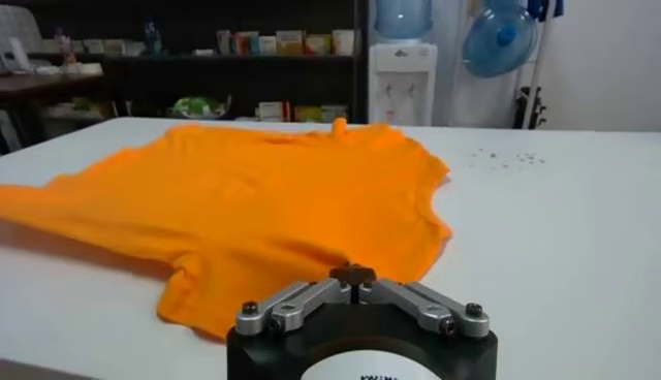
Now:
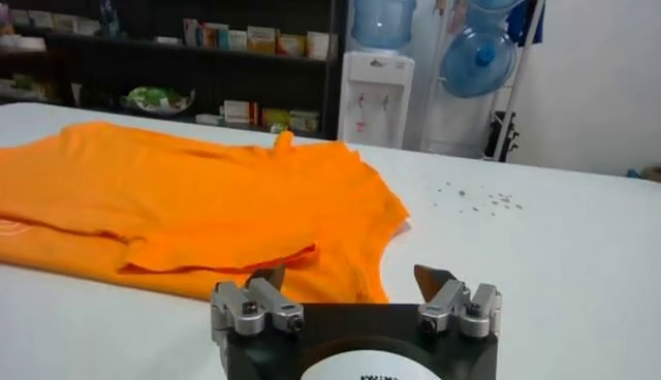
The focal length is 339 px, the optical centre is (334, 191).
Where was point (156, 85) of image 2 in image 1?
[196, 95]
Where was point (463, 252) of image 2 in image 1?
[497, 195]
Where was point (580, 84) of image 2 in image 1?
[608, 51]
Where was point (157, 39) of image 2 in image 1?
[195, 52]
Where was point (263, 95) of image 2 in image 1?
[294, 94]
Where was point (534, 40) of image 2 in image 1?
[555, 13]
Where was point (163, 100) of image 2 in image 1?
[205, 108]
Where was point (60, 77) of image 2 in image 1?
[116, 97]
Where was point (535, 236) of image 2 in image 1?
[555, 181]
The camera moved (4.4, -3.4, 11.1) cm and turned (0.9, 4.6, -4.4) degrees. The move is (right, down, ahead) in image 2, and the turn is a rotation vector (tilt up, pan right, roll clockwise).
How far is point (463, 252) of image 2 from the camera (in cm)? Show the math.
In image 1: (497, 195)
Lens distortion: small
With the camera's turn undone = (497, 195) rotated by (-0.9, -4.6, 4.4) degrees = (464, 211)
Shift in y = 211 − 252 = -41 px
Pixels from centre = 211 − 191 = 20 px
Depth = (focal length × move down − pixels from centre × move ahead) / shift = (339 × (-3.4) − 20 × 11.1) / (-41) = (-1152.6 − 222) / (-41) = -1374.6 / (-41) = 33.5 cm
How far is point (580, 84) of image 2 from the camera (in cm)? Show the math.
In image 1: (608, 51)
Lens distortion: small
With the camera's turn undone = (608, 51) rotated by (-0.9, -4.6, 4.4) degrees = (573, 84)
Shift in x = 573 − 580 = -7 px, too small to triangulate
Estimated depth ≈ 162.8 cm
